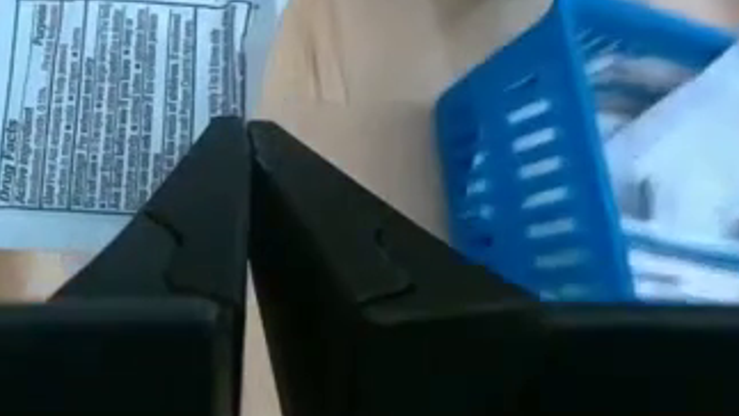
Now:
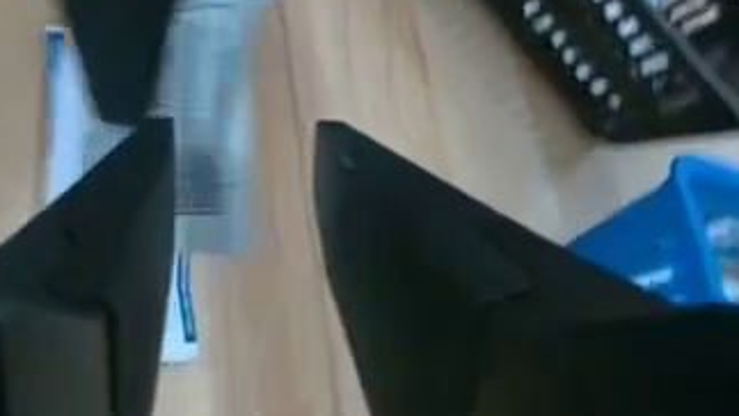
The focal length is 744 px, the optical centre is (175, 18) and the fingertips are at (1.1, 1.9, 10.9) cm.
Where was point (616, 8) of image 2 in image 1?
out of view
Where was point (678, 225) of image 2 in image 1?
[558, 58]
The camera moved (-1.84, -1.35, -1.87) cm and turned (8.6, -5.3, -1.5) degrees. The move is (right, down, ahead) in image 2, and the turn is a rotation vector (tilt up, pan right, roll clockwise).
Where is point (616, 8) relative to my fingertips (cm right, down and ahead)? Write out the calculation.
Same point in image 1: out of view, so can't triangulate
Depth by eye ≈ 23.1 cm
Right of the camera = (x − centre x) × depth / focal length = (616 − 175) × 23.1 / 744 = 13.7 cm
Down from the camera = (y − centre y) × depth / focal length = (8 − 18) × 23.1 / 744 = -0.3 cm
Offset = (right, down, depth) − fingertips = (13.7, -0.3, 23.1) − (1.1, 1.9, 10.9) = (12.6, -2.2, 12.2) cm
Is that point where the fingertips would close? no
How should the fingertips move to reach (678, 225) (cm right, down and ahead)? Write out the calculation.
Same point in image 1: (558, 58)
Lens distortion: small
Corrected for the turn = (558, 58) rotated by (-8.6, 5.3, 1.5) degrees = (657, 189)
Shift in y = 189 − 225 = -36 px
Pixels from centre = 189 − 18 = 171 px
Depth = (focal length × move down − pixels from centre × move ahead) / shift = (744 × (-1.35) − 171 × (-1.87)) / (-36) = (-1004.4 − (-319.77)) / (-36) = -684.63 / (-36) = 19.0 cm
Right of the camera = (x − centre x) × depth / focal length = (678 − 175) × 19.0 / 744 = 12.8 cm
Down from the camera = (y − centre y) × depth / focal length = (225 − 18) × 19.0 / 744 = 5.3 cm
Offset = (right, down, depth) − fingertips = (12.8, 5.3, 19.0) − (1.1, 1.9, 10.9) = (11.7, 3.4, 8.1) cm
Is that point where the fingertips would close? no
